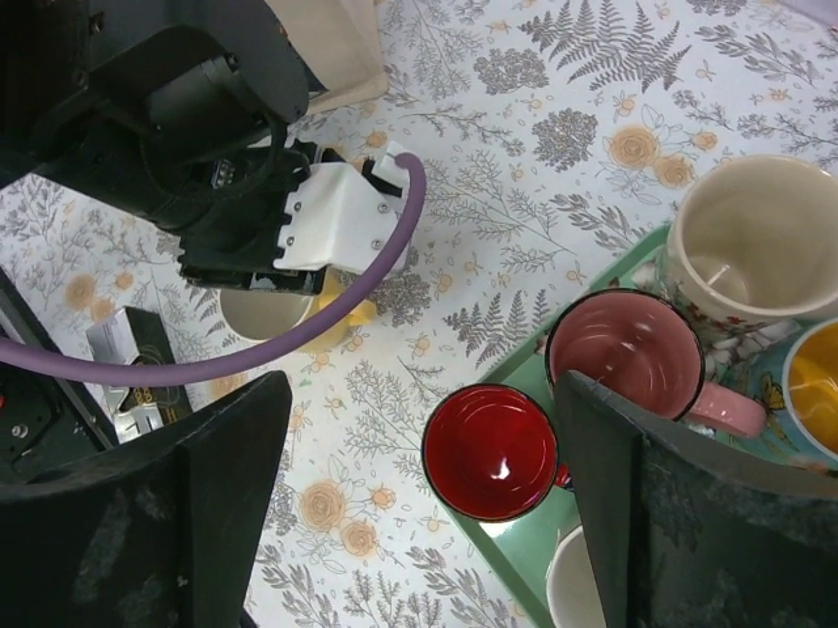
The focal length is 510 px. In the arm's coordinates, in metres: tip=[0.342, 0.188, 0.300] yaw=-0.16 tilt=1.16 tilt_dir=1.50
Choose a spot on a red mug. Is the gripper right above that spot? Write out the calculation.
Red mug: pixel (490, 444)
Spot straight below the gripper: (493, 435)
Offset right in the picture ≈ -0.003 m
Offset up in the picture ≈ -0.007 m
Picture right, in the arm's axes = (cos(yaw), sin(yaw)) = (cos(-0.16), sin(-0.16)) = (0.987, -0.159)
Picture up, in the arm's axes = (-sin(yaw), cos(yaw)) = (0.159, 0.987)
Move = offset right × picture right + offset up × picture up = -0.003 × (0.987, -0.159) + (-0.007) × (0.159, 0.987) = (-0.004, -0.006) m
Goal = tip + move = (0.342, 0.188) + (-0.004, -0.006) = (0.338, 0.182) m
Length of the move = √((-0.004)² + (-0.006)²) = 0.007 m
Lined up (within 0.02 m)? 0.007 < 0.02, so yes
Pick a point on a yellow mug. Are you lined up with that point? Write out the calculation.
Yellow mug: pixel (259, 317)
Spot straight below the gripper: (493, 435)
Offset right in the picture ≈ -0.179 m
Offset up in the picture ≈ 0.095 m
Picture right, in the arm's axes = (cos(yaw), sin(yaw)) = (cos(-0.16), sin(-0.16)) = (0.987, -0.159)
Picture up, in the arm's axes = (-sin(yaw), cos(yaw)) = (0.159, 0.987)
Move = offset right × picture right + offset up × picture up = -0.179 × (0.987, -0.159) + 0.095 × (0.159, 0.987) = (-0.162, 0.122) m
Goal = tip + move = (0.342, 0.188) + (-0.162, 0.122) = (0.180, 0.310) m
Length of the move = √((-0.162)² + 0.122²) = 0.203 m
Lined up (within 0.02 m)? 0.203 ≥ 0.02, so no
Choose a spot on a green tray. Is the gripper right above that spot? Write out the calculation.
Green tray: pixel (516, 548)
Spot straight below the gripper: (493, 435)
Offset right in the picture ≈ 0.010 m
Offset up in the picture ≈ -0.083 m
Picture right, in the arm's axes = (cos(yaw), sin(yaw)) = (cos(-0.16), sin(-0.16)) = (0.987, -0.159)
Picture up, in the arm's axes = (-sin(yaw), cos(yaw)) = (0.159, 0.987)
Move = offset right × picture right + offset up × picture up = 0.010 × (0.987, -0.159) + (-0.083) × (0.159, 0.987) = (-0.003, -0.084) m
Goal = tip + move = (0.342, 0.188) + (-0.003, -0.084) = (0.339, 0.104) m
Length of the move = √((-0.003)² + (-0.084)²) = 0.084 m
Lined up (within 0.02 m)? 0.084 ≥ 0.02, so no
